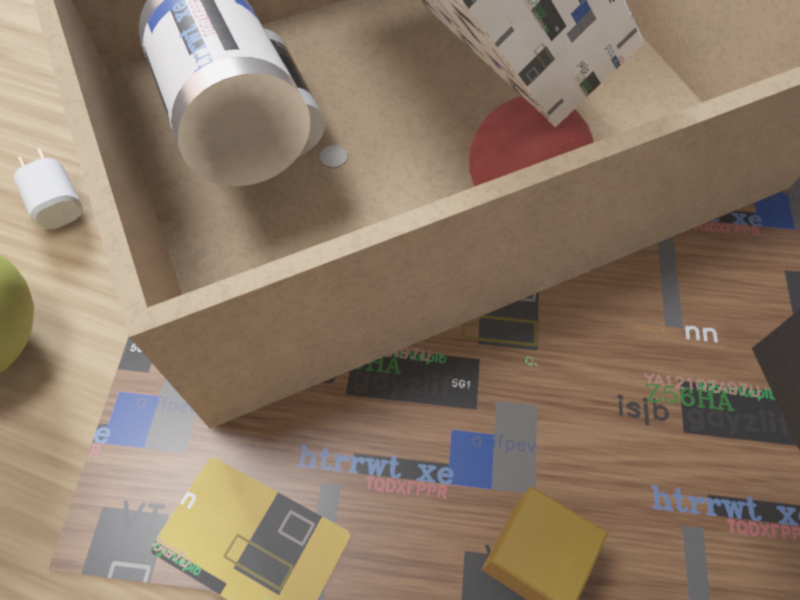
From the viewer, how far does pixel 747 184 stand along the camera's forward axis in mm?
390

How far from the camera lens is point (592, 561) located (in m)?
0.283

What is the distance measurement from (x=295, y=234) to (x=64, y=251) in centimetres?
14.5

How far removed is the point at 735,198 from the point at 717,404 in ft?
0.438

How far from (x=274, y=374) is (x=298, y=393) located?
1.42 inches

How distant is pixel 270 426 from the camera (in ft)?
1.149

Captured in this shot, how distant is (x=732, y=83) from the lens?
429 millimetres

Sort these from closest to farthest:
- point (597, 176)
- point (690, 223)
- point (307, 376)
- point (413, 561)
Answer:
point (597, 176) < point (413, 561) < point (307, 376) < point (690, 223)

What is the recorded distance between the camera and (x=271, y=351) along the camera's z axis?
11.97 inches

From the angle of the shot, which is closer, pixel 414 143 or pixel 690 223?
pixel 690 223

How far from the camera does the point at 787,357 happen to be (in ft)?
0.659

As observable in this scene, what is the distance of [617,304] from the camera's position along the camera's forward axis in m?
0.387

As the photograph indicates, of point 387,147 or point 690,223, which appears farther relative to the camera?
point 387,147

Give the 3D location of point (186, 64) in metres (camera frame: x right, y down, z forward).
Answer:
(-0.105, -0.116, 0.316)

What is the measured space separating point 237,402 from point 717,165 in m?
0.286

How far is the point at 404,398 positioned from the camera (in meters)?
0.358

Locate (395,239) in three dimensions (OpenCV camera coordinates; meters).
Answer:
(-0.002, -0.025, 0.267)
